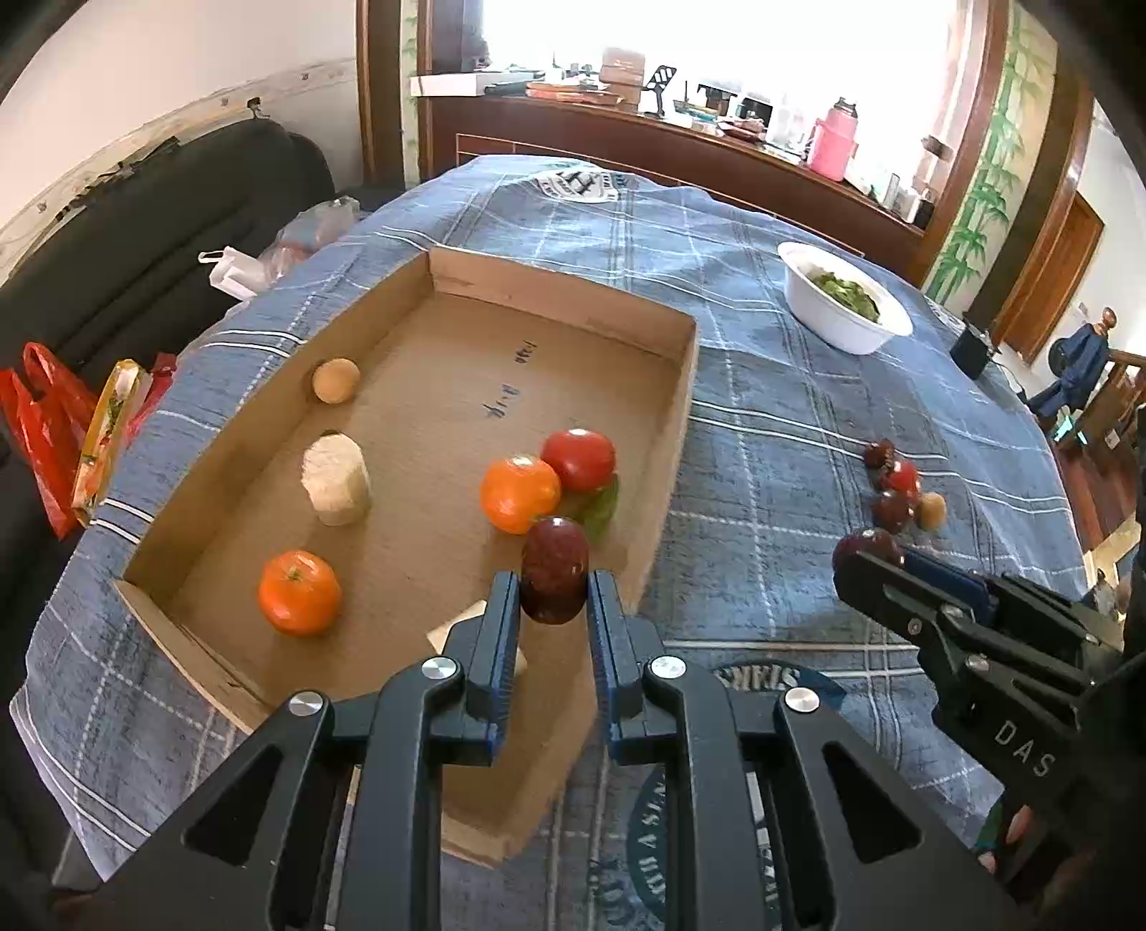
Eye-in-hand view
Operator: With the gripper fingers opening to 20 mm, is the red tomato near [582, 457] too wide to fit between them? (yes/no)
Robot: Yes
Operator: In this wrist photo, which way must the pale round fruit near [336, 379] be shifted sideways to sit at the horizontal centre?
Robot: Right
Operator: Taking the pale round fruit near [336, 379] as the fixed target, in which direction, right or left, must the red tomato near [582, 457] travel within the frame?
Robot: Left
